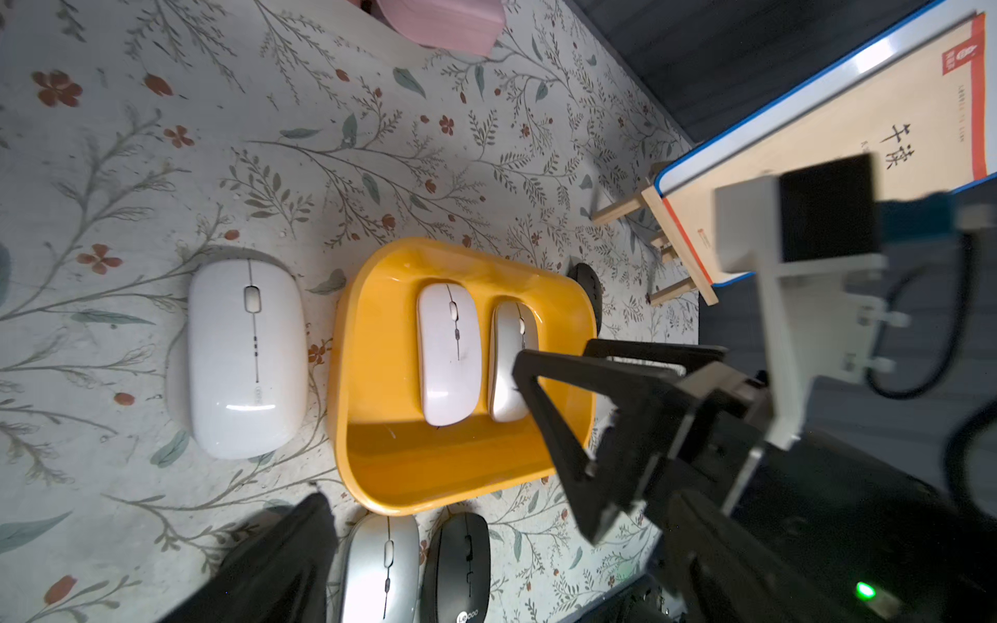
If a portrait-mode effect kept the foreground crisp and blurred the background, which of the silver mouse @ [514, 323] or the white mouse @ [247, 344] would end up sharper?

The white mouse

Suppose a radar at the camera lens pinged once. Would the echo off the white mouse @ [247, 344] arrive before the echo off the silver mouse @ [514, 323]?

Yes

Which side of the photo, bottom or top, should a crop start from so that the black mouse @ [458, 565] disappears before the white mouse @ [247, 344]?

Bottom

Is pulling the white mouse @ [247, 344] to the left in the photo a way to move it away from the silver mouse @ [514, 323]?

Yes

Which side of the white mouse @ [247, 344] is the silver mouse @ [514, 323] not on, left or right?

Left

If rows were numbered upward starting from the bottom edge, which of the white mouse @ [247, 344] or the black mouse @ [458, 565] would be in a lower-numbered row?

The black mouse

